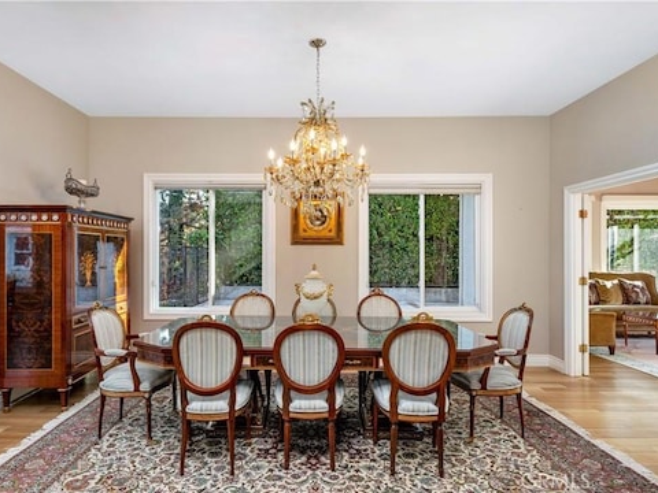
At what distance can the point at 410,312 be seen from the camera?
4.78 metres

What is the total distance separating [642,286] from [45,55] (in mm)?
8403

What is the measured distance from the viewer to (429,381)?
2401 millimetres

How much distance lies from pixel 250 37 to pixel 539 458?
345 cm

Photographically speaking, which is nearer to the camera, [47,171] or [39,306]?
[39,306]

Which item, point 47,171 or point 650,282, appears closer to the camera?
point 47,171

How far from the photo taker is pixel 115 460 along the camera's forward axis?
247cm

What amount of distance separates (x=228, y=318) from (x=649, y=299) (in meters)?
6.81

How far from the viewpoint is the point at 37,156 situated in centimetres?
374

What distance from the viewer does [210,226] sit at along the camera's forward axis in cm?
483

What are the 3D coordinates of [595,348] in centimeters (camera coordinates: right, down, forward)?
(364, 140, 585)

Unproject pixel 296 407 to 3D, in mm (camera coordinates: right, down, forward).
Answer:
(-197, 955, 2406)

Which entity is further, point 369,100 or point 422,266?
point 422,266

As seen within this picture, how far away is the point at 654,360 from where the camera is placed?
5.17m

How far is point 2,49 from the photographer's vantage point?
3.02 m

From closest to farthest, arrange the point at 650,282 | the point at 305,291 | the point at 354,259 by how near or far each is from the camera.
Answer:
1. the point at 305,291
2. the point at 354,259
3. the point at 650,282

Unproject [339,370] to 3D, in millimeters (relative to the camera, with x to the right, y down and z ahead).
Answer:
(54, 723, 2382)

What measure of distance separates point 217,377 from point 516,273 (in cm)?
382

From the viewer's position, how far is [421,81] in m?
3.78

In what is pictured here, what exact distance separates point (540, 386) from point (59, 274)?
453cm

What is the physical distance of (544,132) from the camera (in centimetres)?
489

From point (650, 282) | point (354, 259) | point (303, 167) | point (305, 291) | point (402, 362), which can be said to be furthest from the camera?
point (650, 282)

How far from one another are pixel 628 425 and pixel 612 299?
388 centimetres
